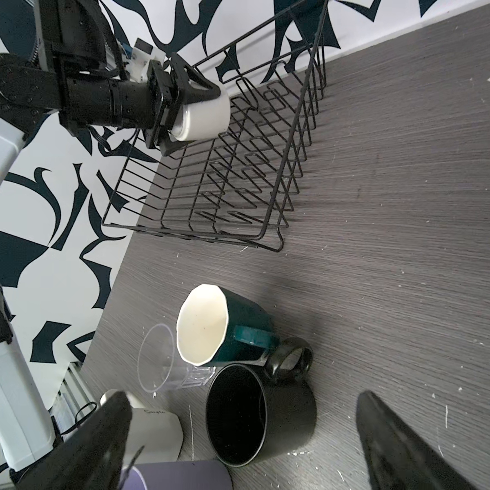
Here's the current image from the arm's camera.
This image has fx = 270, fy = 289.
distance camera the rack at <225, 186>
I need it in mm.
538 millimeters.
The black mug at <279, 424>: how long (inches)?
4.5 inches.
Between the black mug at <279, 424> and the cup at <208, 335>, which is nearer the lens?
The black mug.
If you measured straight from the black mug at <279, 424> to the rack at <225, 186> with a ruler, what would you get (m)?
0.395 meters.
